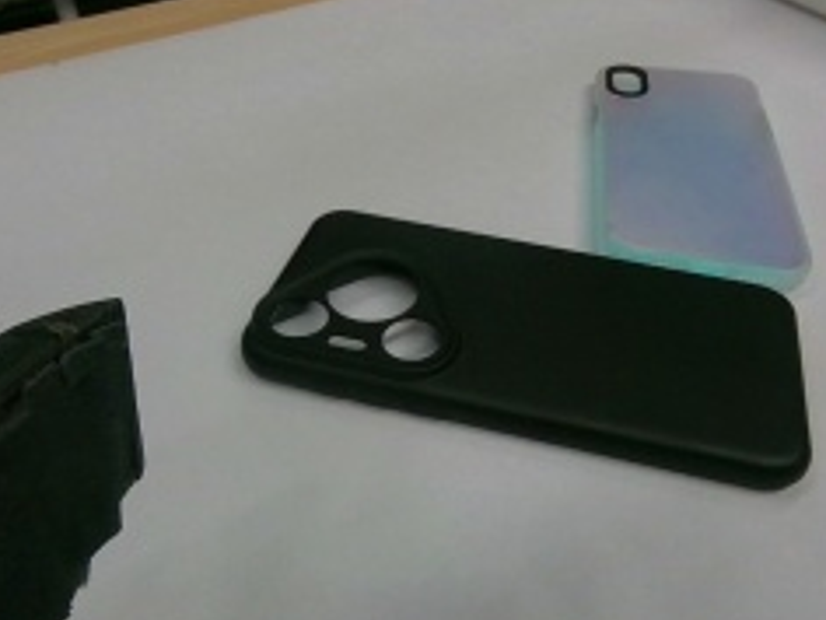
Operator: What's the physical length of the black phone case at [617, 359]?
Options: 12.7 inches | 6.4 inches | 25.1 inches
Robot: 6.4 inches
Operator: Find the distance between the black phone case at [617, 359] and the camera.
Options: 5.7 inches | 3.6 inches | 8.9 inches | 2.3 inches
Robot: 8.9 inches
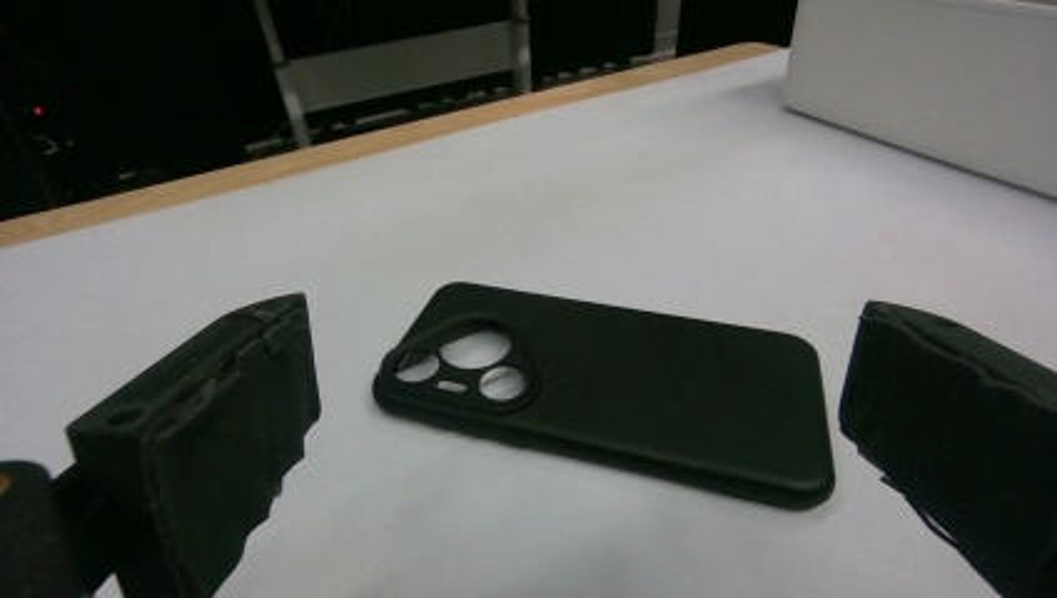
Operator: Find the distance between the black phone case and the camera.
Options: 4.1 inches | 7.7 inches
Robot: 7.7 inches
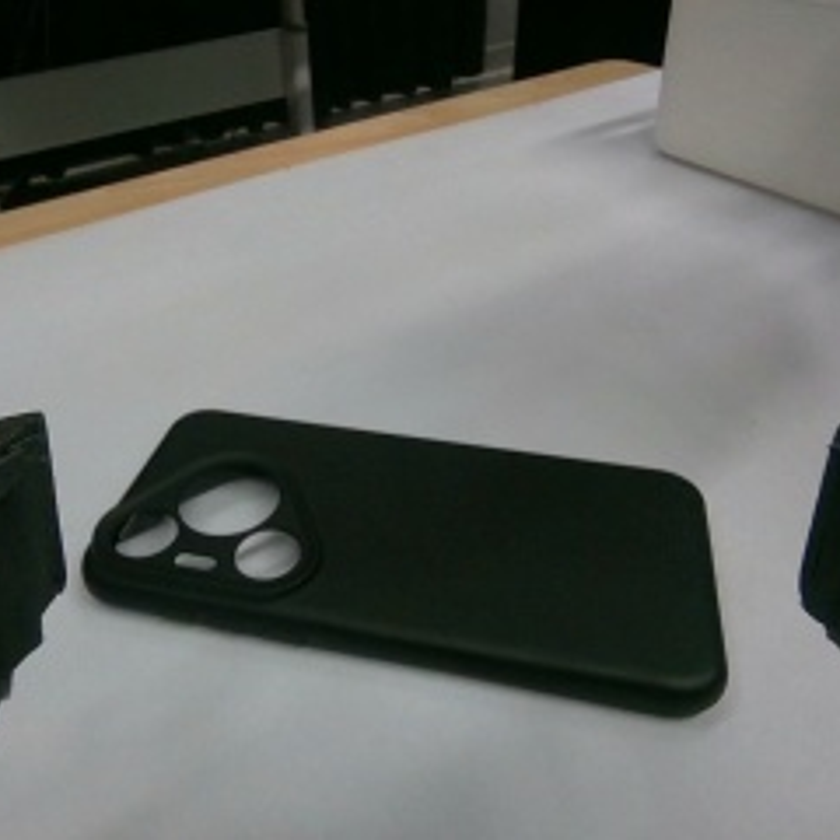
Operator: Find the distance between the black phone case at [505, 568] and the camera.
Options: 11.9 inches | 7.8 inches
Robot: 7.8 inches
